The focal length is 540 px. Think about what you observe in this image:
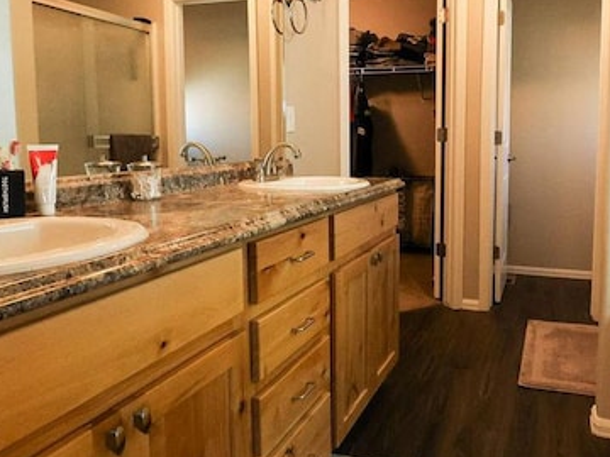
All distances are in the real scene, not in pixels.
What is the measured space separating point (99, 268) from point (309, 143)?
1916 mm

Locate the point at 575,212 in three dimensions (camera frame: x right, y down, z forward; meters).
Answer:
(2.03, -0.12, 3.92)

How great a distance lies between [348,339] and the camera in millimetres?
1788

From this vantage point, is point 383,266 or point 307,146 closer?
point 383,266

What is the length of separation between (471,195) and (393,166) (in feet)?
5.92

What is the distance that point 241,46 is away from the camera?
211 centimetres

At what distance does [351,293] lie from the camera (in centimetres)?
181

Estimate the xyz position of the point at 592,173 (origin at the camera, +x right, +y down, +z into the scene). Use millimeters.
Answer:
(2117, -407, 3823)

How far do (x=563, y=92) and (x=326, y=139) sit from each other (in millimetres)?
2169

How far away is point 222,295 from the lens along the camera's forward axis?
1.10m

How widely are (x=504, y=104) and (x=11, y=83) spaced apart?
2.82 metres

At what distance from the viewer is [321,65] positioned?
2.63m

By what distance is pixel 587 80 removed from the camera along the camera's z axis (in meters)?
3.74

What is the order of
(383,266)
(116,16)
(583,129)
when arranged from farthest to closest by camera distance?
(583,129) → (383,266) → (116,16)

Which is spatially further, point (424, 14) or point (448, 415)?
point (424, 14)

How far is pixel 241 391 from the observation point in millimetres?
1205

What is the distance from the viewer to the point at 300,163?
2.58 metres

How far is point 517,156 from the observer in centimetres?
401

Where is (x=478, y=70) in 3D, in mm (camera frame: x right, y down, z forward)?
(1032, -940, 3080)

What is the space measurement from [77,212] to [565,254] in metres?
3.64

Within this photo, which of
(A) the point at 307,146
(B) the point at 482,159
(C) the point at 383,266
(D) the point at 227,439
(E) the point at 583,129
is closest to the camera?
(D) the point at 227,439

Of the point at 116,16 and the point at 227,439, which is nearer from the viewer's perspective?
the point at 227,439

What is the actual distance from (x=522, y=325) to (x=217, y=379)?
2.42 metres
